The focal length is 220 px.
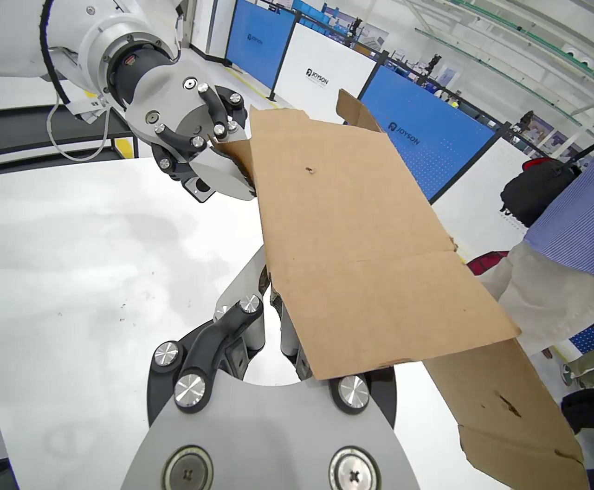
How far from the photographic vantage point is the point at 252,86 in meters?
3.375

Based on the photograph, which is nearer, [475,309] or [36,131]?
[475,309]

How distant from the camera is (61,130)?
2.888ft

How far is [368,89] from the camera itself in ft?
8.232

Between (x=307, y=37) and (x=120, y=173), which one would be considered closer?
(x=120, y=173)

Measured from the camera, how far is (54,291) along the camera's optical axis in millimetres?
296

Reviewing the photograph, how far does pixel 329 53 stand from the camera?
265.0cm

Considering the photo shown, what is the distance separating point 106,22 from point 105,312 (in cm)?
33.4

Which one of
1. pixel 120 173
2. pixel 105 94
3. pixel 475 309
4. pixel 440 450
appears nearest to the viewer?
pixel 475 309

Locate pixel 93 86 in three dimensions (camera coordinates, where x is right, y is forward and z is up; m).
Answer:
(-0.175, 0.196, 0.141)

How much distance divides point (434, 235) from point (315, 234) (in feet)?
0.170

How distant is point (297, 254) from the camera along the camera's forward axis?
0.086 metres

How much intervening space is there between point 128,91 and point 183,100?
5.8 centimetres

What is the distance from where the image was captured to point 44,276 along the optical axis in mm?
304

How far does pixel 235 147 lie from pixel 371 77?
309.9 centimetres

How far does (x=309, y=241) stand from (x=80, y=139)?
1216 millimetres

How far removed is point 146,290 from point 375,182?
36.4 centimetres

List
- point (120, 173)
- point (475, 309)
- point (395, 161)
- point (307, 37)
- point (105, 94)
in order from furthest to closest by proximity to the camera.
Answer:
point (307, 37) → point (120, 173) → point (105, 94) → point (395, 161) → point (475, 309)

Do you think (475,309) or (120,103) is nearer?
(475,309)

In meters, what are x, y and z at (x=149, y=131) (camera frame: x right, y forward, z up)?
(-0.101, 0.166, 0.080)

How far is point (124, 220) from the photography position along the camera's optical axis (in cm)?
40.9

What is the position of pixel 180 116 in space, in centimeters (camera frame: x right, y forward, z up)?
(-7.7, 16.6, 9.1)

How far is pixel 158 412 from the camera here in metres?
0.061
